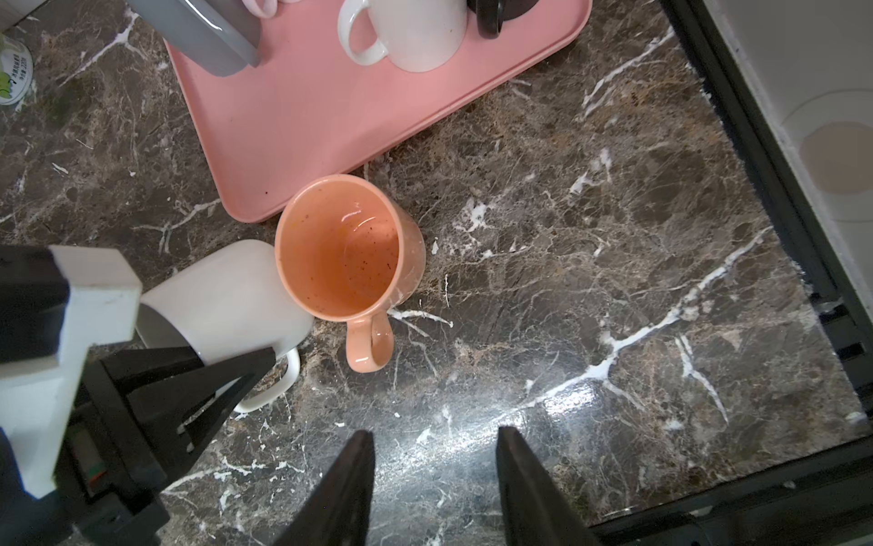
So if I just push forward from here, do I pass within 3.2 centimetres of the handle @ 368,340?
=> No.
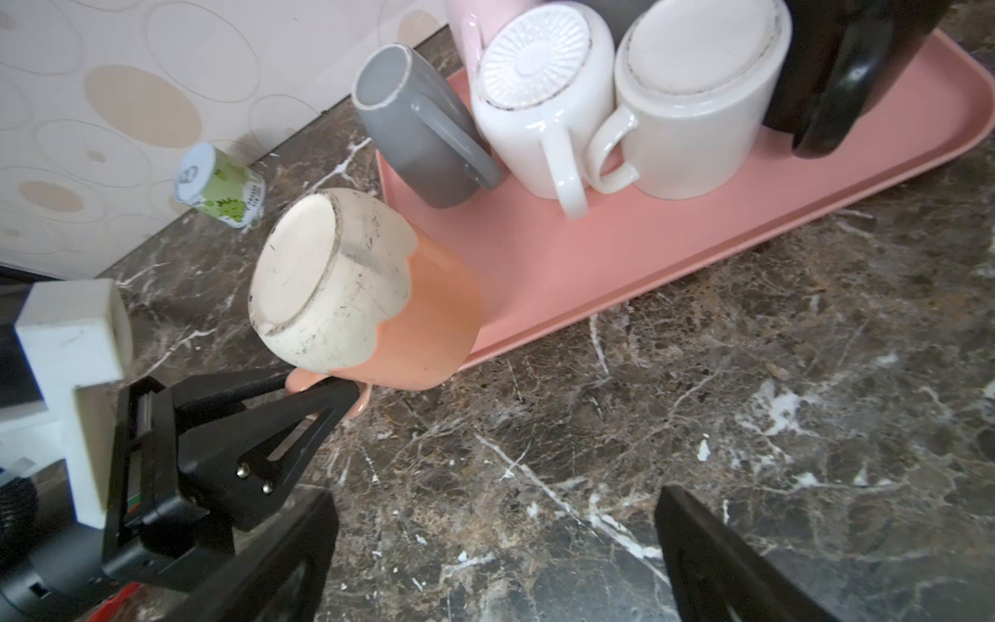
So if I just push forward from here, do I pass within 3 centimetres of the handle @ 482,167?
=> No.
